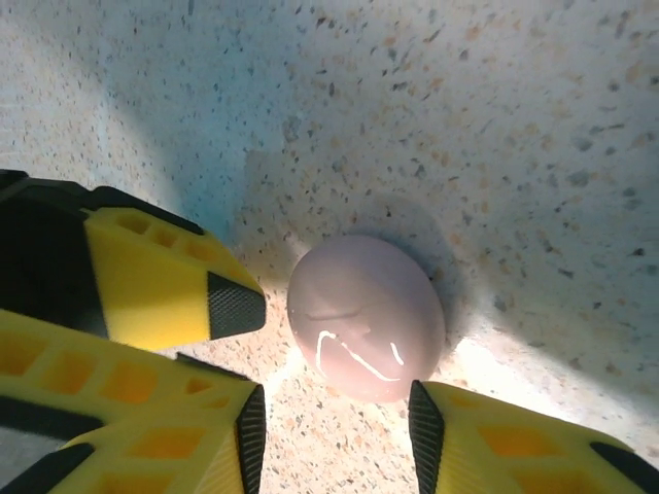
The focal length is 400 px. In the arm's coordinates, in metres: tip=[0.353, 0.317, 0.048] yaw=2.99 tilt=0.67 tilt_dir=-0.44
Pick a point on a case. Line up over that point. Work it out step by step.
Case: pixel (366, 314)
Where the gripper would land: (374, 368)
Gap right in the image ≈ -0.003 m
Gap up in the image ≈ 0.015 m
Image right, in the arm's axes = (cos(yaw), sin(yaw)) = (cos(2.99), sin(2.99)) = (-0.989, 0.151)
Image up, in the arm's axes = (-sin(yaw), cos(yaw)) = (-0.151, -0.989)
Move = gap right × image right + gap up × image up = -0.003 × (-0.989, 0.151) + 0.015 × (-0.151, -0.989) = (0.001, -0.015) m
Goal = tip + move = (0.353, 0.317) + (0.001, -0.015) = (0.354, 0.302) m
Distance to move = √(0.001² + (-0.015)²) = 0.015 m
Lined up before the move (within 0.02 m)? 0.015 < 0.02, so yes
